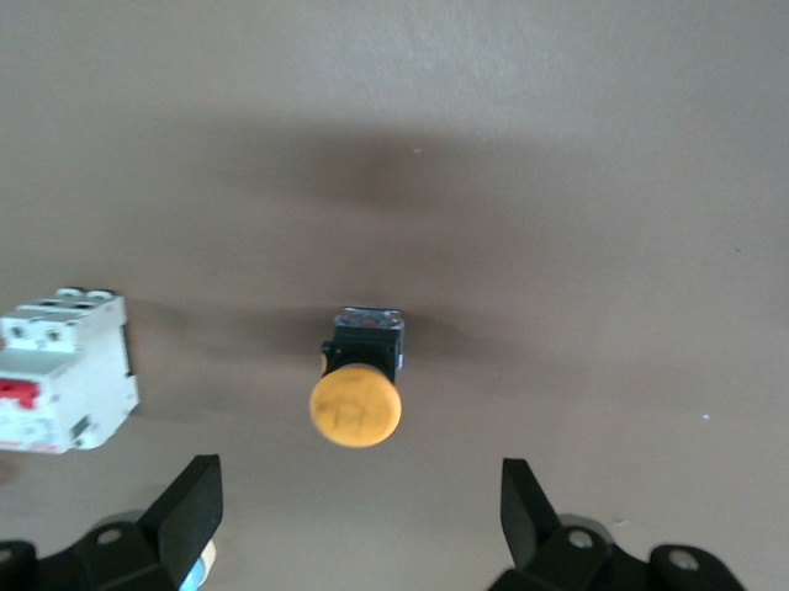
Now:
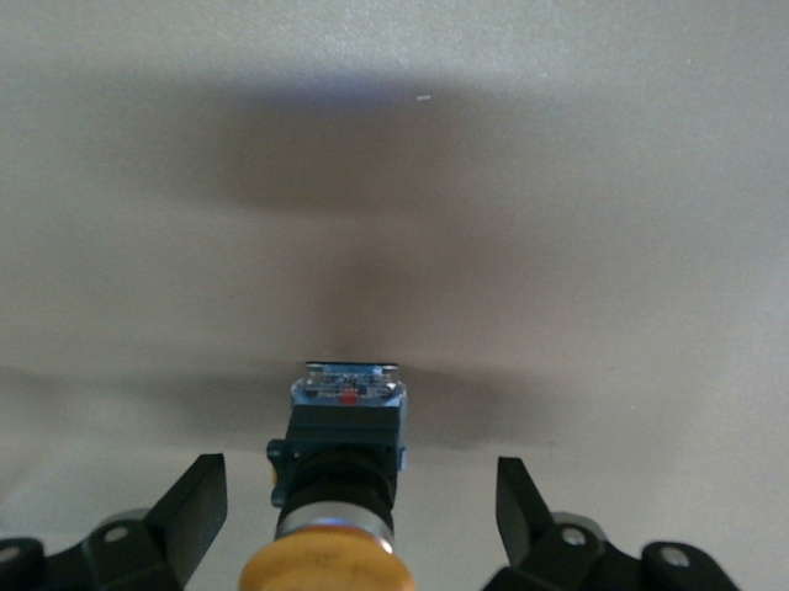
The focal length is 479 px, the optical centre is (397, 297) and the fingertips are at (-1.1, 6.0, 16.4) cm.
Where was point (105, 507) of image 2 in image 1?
[209, 404]
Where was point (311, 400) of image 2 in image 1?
[346, 324]
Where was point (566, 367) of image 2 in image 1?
[508, 316]
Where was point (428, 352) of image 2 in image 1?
[420, 303]
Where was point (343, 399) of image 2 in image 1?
[365, 325]
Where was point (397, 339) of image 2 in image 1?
[400, 293]
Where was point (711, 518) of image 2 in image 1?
[612, 429]
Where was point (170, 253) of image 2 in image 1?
[262, 232]
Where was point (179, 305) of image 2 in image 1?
[265, 267]
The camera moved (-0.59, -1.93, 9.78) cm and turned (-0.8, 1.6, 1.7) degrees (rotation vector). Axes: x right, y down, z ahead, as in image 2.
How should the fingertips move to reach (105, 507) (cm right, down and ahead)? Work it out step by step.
In image 1: (209, 404)
Lens distortion: small
Corrected for the turn = (209, 404) rotated by (0.8, -1.6, -1.7) degrees = (197, 404)
Shift in y = 404 - 507 = -103 px
Pixels from centre = 404 - 297 = 107 px
Depth = (focal length * move down - pixels from centre * move ahead) / shift = (479 * (-1.93) - 107 * 9.78) / (-103) = (-924.47 - 1046.46) / (-103) = -1970.93 / (-103) = 19.1 cm
Right of the camera: about -11.8 cm
Down from the camera: about 8.5 cm
Offset = (right, down, depth) - fingertips = (-11.8, 8.5, 19.1) - (-1.1, 6.0, 16.4) = (-10.7, 2.5, 2.7) cm
Is that point where the fingertips would close? no
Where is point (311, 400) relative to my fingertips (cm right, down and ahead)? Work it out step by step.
In image 1: (346, 324)
Lens distortion: small
Corrected for the turn = (346, 324) rotated by (0.8, -1.6, -1.7) degrees = (333, 319)
Shift in y = 319 - 400 = -81 px
Pixels from centre = 319 - 297 = 22 px
Depth = (focal length * move down - pixels from centre * move ahead) / shift = (479 * (-1.93) - 22 * 9.78) / (-81) = (-924.47 - 215.16) / (-81) = -1139.63 / (-81) = 14.1 cm
Right of the camera = (x - centre x) * depth / focal length = (311 - 397) * 14.1 / 479 = -2.5 cm
Down from the camera = (y - centre y) * depth / focal length = (400 - 297) * 14.1 / 479 = 3.0 cm
Offset = (right, down, depth) - fingertips = (-2.5, 3.0, 14.1) - (-1.1, 6.0, 16.4) = (-1.4, -3.0, -2.3) cm
Is that point where the fingertips would close? no
